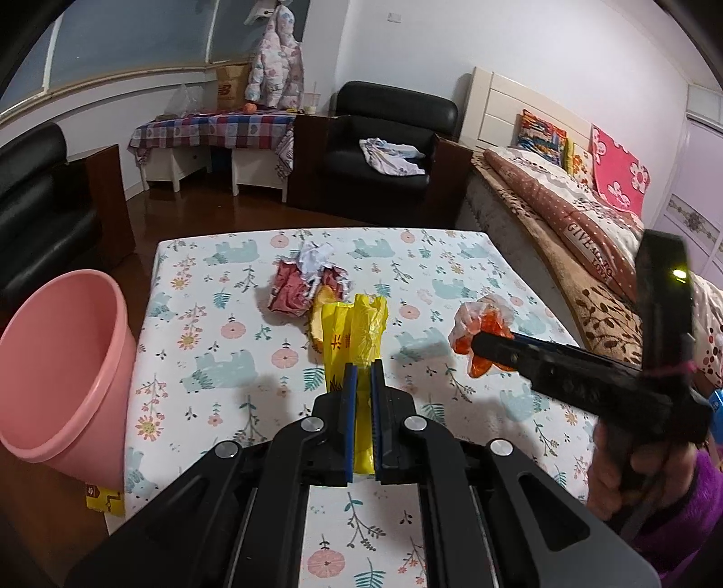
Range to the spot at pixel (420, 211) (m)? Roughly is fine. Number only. 1.4
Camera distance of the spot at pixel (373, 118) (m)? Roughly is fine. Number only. 1.5
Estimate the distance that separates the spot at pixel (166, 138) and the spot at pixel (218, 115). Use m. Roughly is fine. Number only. 0.4
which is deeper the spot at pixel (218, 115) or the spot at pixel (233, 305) spot at pixel (218, 115)
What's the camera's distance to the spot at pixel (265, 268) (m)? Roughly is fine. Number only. 0.3
